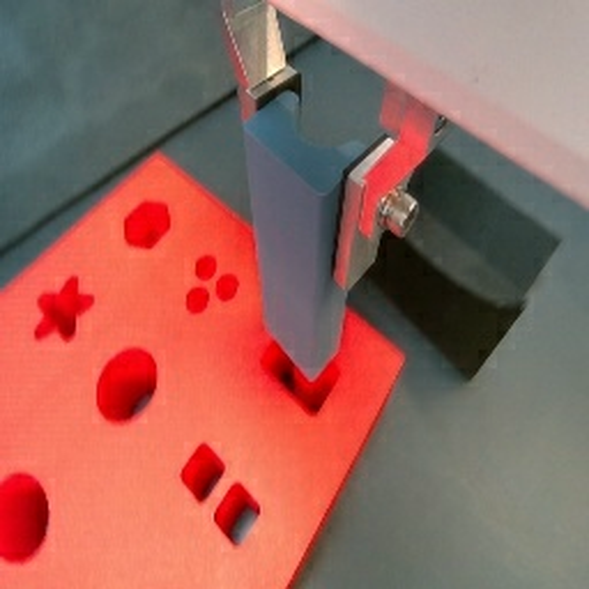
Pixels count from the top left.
**Find the distance between pixel (226, 164) and the camera.**
Approximately 36.2 centimetres.

**Which has the lower depth value, pixel (254, 261) or pixel (72, 37)?**
Pixel (254, 261).

**I need to know which of pixel (233, 318) and pixel (281, 268) is farther from the camera.**
Pixel (233, 318).

**Give me the range from the camera to pixel (77, 258).**
Approximately 25.1 centimetres.

**Give me the range from the camera to pixel (539, 525).**
Approximately 22.1 centimetres.

